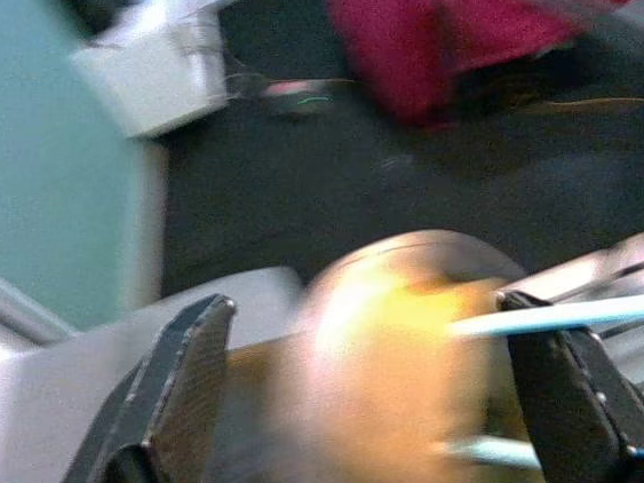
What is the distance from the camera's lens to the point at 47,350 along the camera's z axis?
94.0 centimetres

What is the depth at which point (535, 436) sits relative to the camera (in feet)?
0.281

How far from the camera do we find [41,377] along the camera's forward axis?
2.949 ft

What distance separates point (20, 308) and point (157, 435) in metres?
1.077

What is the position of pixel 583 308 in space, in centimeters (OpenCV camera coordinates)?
(4.8, 1.2, 8.2)

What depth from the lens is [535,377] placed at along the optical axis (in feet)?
0.283

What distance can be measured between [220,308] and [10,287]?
104.0cm

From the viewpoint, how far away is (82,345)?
3.015 feet

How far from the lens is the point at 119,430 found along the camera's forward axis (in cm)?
6.9

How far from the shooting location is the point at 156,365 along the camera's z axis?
0.081m

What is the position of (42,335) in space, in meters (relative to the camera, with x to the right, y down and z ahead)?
(-0.594, 0.201, 0.999)

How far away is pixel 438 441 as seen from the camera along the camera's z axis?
94 mm

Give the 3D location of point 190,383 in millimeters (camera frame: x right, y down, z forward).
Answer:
(-23, 25, 80)

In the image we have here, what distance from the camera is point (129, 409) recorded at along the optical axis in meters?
0.072

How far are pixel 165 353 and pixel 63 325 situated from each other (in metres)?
1.091
